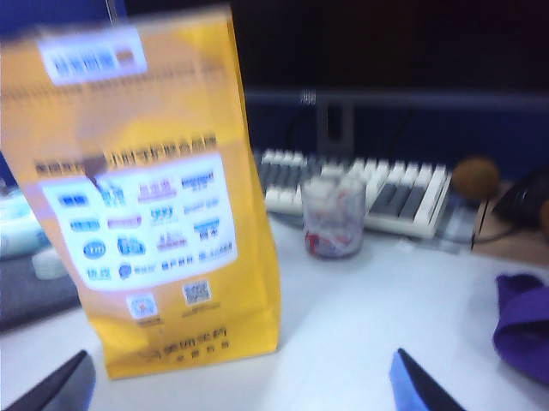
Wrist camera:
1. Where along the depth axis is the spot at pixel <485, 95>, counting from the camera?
~438 millimeters
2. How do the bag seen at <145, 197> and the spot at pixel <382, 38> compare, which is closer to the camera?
the bag seen at <145, 197>
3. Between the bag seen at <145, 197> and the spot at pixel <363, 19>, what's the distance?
~350 millimeters
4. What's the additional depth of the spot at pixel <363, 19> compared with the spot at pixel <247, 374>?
~120 millimeters
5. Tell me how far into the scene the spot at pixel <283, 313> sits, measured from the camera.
~408 millimeters
